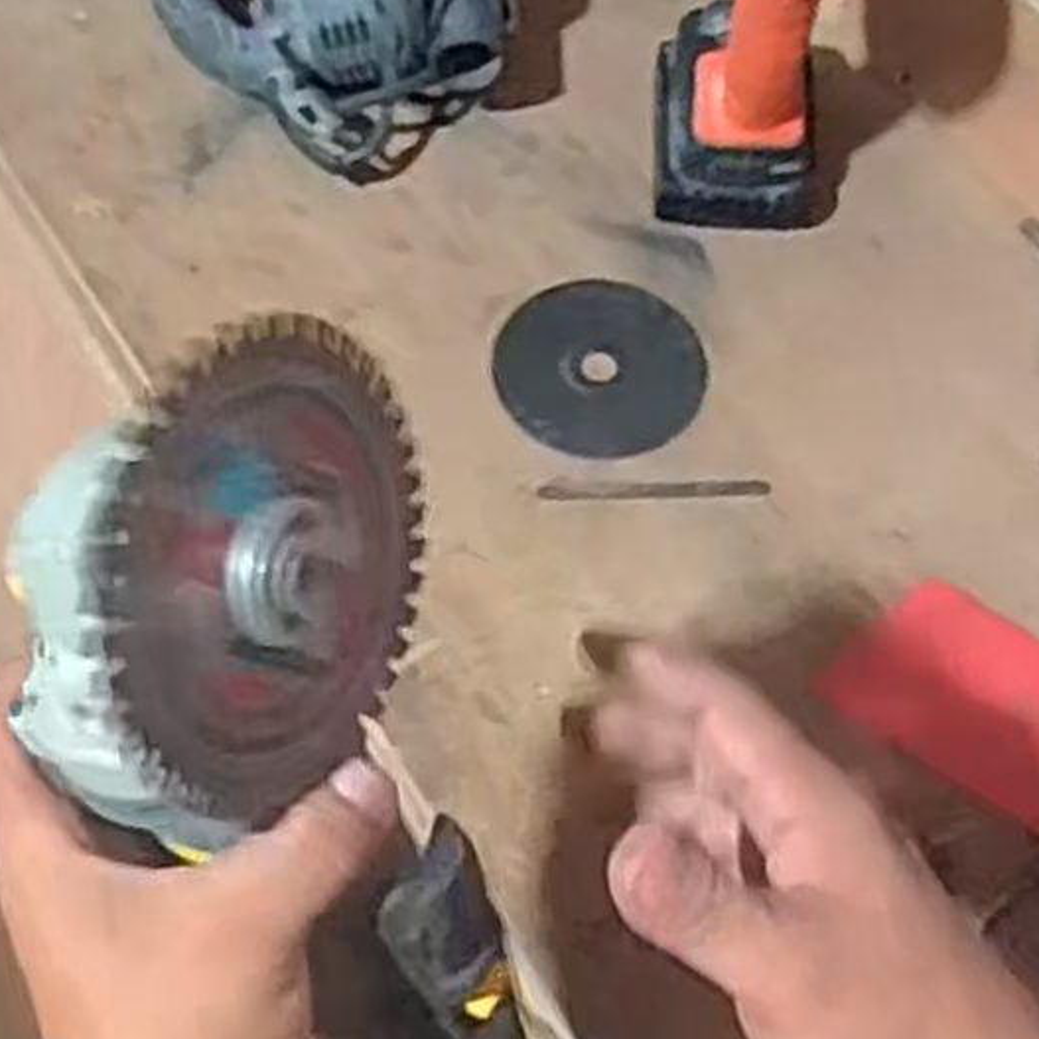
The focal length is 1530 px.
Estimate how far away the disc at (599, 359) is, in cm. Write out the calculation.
Edges: (490, 370), (708, 370)
Real span ≈ 10.5 cm
Apparent span = 708 - 490 = 218 px
Depth = focal length · real span / apparent span = 1530 · 10.5 / 218 = 73.7 cm
